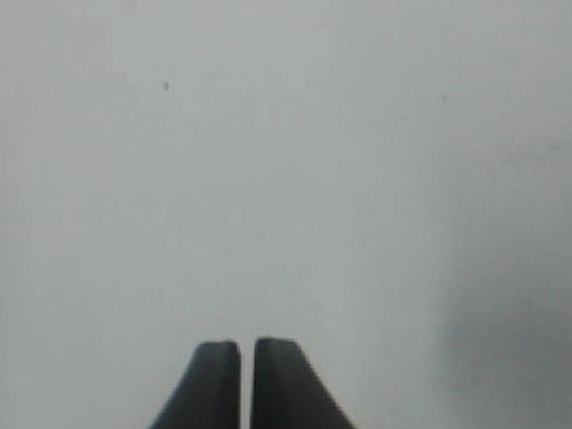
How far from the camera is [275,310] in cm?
21.5

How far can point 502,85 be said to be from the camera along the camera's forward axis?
7.97 inches

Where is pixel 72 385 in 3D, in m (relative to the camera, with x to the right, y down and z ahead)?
(-0.063, 0.050, 0.231)

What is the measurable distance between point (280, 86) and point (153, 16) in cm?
4.9

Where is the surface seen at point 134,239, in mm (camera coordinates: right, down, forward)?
(-45, 7, 231)

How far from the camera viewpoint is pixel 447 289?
0.660 feet

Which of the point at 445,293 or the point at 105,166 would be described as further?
the point at 105,166

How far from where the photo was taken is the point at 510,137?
0.658 ft

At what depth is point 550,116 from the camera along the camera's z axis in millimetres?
198

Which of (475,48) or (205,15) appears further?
(205,15)

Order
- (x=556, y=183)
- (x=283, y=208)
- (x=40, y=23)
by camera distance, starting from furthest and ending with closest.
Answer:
(x=40, y=23), (x=283, y=208), (x=556, y=183)

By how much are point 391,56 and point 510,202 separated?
0.163 feet

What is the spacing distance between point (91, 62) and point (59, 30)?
0.02m

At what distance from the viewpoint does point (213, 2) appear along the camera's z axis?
0.23 m

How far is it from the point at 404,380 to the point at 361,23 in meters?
0.10

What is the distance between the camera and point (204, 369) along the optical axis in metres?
0.10

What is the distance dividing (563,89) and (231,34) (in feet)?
0.30

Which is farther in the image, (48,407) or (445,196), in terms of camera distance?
(48,407)

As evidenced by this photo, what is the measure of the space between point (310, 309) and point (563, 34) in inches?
3.68

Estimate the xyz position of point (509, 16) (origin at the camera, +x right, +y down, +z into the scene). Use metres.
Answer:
(0.056, -0.050, 0.204)

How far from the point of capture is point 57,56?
248 mm

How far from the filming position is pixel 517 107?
7.91 inches

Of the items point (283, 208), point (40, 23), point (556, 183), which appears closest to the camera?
point (556, 183)
